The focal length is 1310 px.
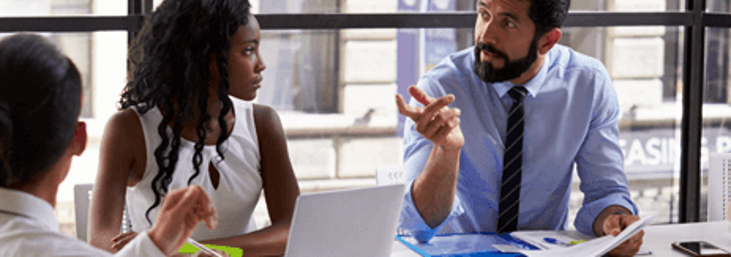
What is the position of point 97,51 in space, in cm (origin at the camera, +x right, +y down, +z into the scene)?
(-105, -30, 519)

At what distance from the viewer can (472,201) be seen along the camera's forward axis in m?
3.26

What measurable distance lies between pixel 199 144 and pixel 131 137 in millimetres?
142

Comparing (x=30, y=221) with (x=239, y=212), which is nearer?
(x=30, y=221)

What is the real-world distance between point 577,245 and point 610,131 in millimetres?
544

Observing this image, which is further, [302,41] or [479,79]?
[302,41]

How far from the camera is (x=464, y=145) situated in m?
3.23

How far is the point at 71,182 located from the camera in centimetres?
546

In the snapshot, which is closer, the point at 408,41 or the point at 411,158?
the point at 411,158

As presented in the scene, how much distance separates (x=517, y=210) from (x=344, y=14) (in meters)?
1.75

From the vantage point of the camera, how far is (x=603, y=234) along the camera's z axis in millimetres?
3021

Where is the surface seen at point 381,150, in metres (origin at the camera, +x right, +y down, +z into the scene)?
(0.08, 0.11, 6.46)

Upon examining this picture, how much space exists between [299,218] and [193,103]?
56 cm

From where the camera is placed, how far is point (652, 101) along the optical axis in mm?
6295

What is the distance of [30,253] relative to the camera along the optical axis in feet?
5.07

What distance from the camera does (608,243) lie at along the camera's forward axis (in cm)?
271

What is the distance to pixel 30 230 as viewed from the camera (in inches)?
62.1

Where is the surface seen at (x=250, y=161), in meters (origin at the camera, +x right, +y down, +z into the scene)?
(-0.26, 0.07, 2.94)

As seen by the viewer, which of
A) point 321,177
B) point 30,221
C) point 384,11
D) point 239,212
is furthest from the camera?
point 321,177

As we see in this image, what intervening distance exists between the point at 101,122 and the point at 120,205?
10.5 feet

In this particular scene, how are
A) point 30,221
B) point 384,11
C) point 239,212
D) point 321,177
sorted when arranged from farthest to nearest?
point 321,177, point 384,11, point 239,212, point 30,221

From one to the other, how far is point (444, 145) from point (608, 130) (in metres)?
0.63

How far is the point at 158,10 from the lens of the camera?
9.47ft
